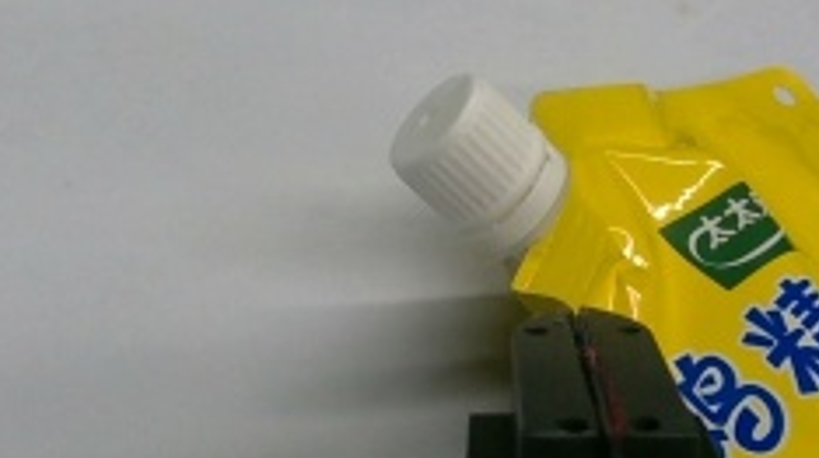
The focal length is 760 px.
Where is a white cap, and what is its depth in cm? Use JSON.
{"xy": [477, 162], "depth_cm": 9.6}
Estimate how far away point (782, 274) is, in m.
0.14
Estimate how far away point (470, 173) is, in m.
0.10
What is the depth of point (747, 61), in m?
0.23
